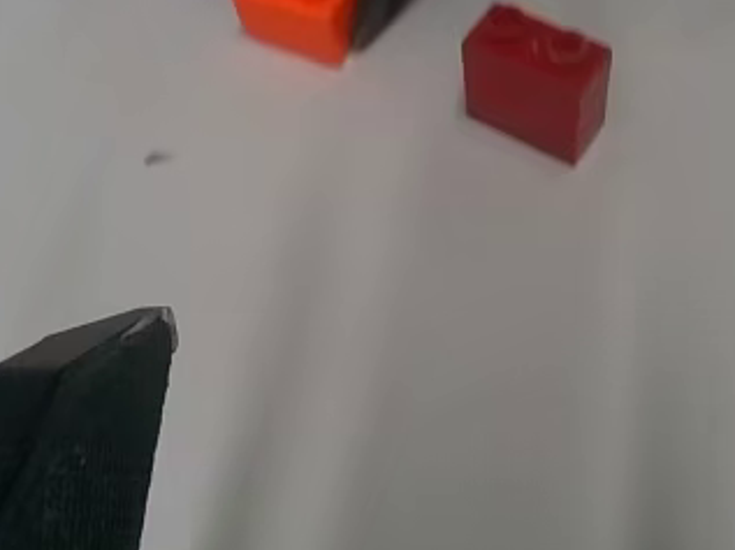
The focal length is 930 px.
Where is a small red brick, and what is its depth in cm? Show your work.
Pixel: (534, 73)
Opposite edges: (464, 46), (603, 111)
Size in pixels = √((603 - 464)² + (111 - 46)²) = 153 px
Physical size ≈ 3.6 cm
Depth = focal length · physical size / size in pixels = 930 · 3.6 / 153 = 21.9 cm
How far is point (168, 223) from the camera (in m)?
0.23
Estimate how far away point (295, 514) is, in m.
0.19
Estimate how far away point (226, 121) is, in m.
0.24
